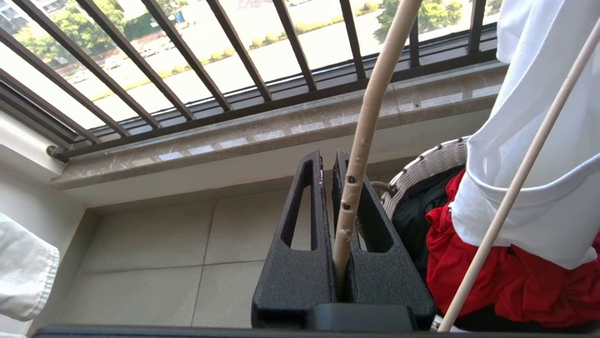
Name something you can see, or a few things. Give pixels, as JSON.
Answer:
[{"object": "basket", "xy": [431, 161]}, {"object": "black garment", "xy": [417, 211]}, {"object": "cream wire hanger", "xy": [370, 103]}]

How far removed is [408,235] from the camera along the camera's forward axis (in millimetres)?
598

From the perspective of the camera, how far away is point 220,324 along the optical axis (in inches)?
37.28

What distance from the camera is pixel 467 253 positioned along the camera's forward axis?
19.72 inches

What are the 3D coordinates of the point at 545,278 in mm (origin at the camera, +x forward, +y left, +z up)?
(442, -360, -153)

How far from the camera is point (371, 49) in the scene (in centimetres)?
78.0

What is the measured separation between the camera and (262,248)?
1029 millimetres

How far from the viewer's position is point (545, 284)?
0.442 metres

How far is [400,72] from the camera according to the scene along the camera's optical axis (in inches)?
30.78

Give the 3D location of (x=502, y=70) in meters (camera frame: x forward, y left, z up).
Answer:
(0.739, -0.497, 0.253)

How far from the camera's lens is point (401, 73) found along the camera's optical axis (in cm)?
78.0
